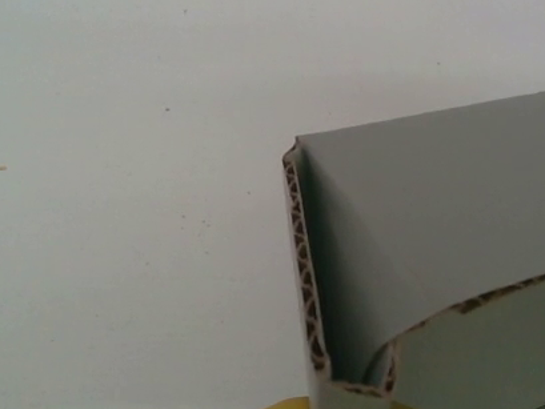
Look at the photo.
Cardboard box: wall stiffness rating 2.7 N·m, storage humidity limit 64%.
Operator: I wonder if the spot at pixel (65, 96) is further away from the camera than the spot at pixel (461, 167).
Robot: yes
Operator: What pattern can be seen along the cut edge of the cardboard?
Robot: Wavy brown corrugation
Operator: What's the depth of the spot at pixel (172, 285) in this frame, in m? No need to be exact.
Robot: around 0.24m
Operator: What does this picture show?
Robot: A grey corrugated cardboard box with an open side lies on a pale, lightly speckled surface, with a bit of something yellow at the bottom edge.
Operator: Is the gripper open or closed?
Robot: It isn't clear from this photo, as the gripper's jaws can't be properly seen.
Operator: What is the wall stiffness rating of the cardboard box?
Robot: The cardboard box has a wall stiffness rating of 2.7 N·m.
